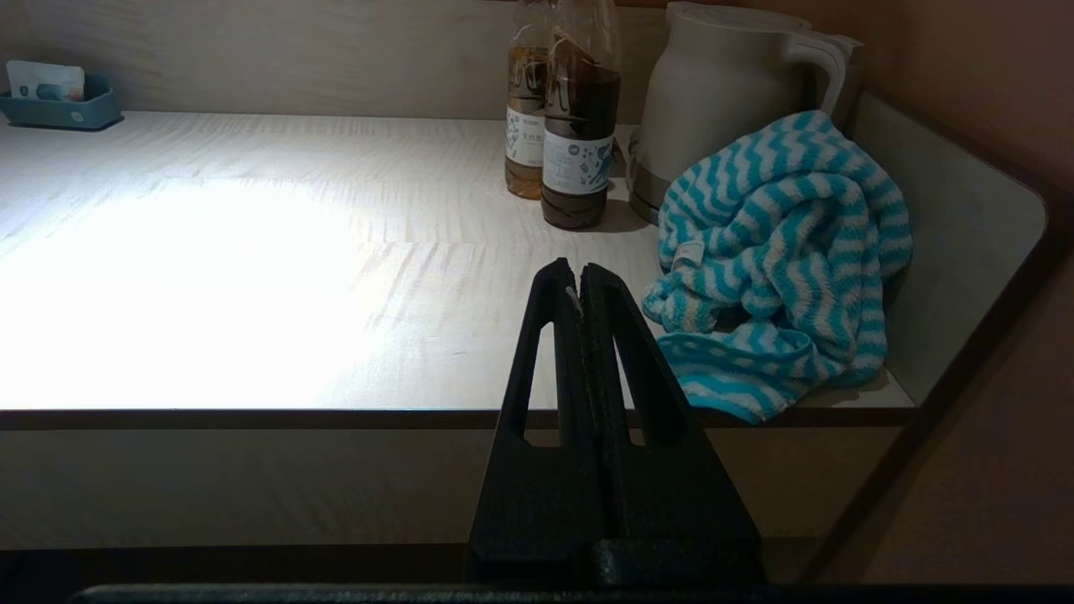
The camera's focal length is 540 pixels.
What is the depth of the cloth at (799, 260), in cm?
35.4
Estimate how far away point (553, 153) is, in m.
0.488
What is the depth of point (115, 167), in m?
0.593
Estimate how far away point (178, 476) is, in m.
0.372
